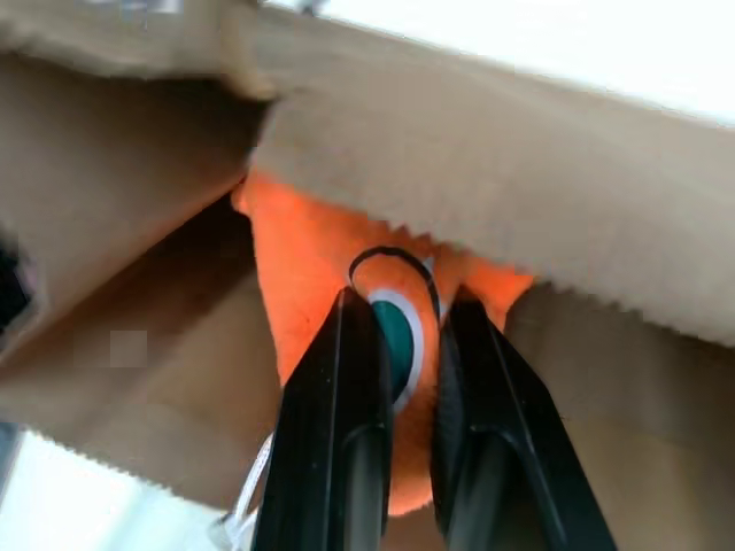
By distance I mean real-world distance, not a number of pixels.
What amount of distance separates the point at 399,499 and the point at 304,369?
29 millimetres

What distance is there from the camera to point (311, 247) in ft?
0.288

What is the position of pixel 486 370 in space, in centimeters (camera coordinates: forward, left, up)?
(6.9, -1.9, -1.5)

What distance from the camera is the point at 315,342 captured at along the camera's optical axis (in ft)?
0.243

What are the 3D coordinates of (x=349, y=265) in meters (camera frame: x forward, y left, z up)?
(0.086, 0.002, 0.002)

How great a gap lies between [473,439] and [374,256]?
1.43 inches

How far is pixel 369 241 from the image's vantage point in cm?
8.5

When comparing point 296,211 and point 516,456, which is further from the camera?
point 296,211

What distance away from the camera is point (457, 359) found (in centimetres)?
7.1

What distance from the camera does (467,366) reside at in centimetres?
7.0

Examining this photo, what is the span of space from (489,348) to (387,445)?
23 millimetres

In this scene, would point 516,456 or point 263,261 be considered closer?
point 516,456

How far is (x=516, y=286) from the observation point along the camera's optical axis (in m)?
0.087

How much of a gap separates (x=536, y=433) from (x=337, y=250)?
46 mm

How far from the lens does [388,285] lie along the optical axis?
80 millimetres

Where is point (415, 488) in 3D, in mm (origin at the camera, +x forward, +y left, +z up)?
(75, -9, -36)

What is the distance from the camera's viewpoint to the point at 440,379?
0.077m

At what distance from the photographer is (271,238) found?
9.0 centimetres

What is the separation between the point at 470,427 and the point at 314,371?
0.024 m

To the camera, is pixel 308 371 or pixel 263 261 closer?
pixel 308 371

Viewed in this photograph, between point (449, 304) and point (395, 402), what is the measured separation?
1.9cm
